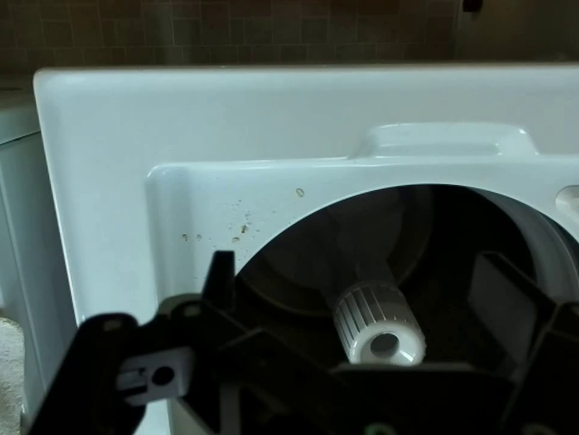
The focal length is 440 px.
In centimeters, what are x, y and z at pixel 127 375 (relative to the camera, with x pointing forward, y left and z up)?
(9.9, 3.7, -3.6)

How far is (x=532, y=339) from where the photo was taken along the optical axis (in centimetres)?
12.9

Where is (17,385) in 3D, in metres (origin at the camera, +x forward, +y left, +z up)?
(0.433, 0.275, -0.169)

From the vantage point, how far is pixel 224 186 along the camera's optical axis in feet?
1.351

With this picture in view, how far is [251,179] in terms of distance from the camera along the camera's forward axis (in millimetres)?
411

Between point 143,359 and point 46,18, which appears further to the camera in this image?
point 46,18

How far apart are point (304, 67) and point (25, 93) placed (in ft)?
1.040

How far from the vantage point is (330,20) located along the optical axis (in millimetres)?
1050

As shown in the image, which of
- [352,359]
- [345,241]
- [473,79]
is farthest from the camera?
[345,241]

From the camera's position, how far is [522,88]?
0.380m

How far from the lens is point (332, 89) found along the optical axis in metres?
0.367

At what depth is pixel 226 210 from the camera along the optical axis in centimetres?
42.0

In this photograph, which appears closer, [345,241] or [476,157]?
[476,157]

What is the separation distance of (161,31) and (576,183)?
1.045 m

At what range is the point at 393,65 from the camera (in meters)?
0.372

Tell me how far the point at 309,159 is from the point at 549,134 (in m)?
0.210

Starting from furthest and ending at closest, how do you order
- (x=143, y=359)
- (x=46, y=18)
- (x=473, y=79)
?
1. (x=46, y=18)
2. (x=473, y=79)
3. (x=143, y=359)

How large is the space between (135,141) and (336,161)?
0.174 metres

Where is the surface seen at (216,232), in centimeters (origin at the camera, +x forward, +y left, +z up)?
(42.8, 7.1, -1.4)

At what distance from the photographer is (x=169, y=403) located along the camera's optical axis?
0.465 metres

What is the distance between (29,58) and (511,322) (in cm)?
138.3

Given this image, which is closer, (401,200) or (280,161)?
(280,161)

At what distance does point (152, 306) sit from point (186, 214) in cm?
9.5
